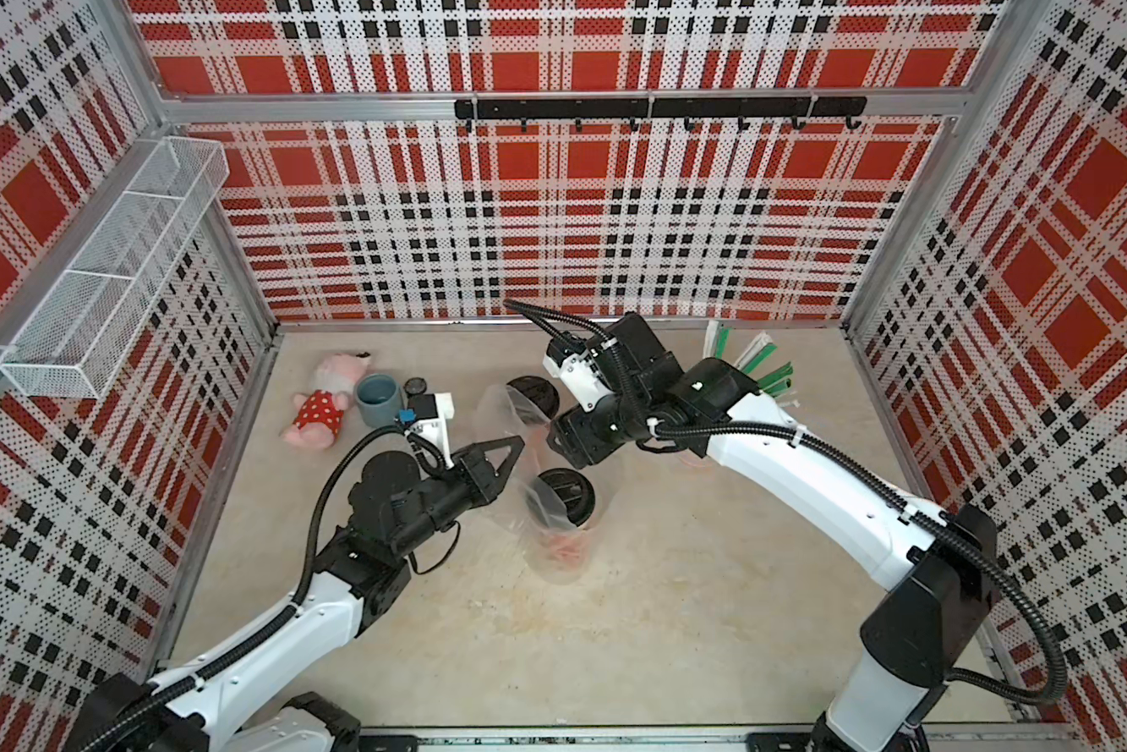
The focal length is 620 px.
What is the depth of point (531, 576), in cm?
90.8
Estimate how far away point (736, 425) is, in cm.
53.4
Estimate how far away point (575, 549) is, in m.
0.823
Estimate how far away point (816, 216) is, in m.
1.097
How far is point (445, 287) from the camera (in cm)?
123.7
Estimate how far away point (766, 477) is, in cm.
52.3
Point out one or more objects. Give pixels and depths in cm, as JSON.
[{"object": "teal ceramic cup", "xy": [375, 391], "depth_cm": 105.7}, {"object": "pink plush pig toy", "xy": [317, 421], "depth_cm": 100.9}]
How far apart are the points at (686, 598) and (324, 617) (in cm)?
53.7
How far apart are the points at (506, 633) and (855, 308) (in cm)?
91.2
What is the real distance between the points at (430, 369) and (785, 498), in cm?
77.9
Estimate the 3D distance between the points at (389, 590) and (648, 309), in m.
0.845
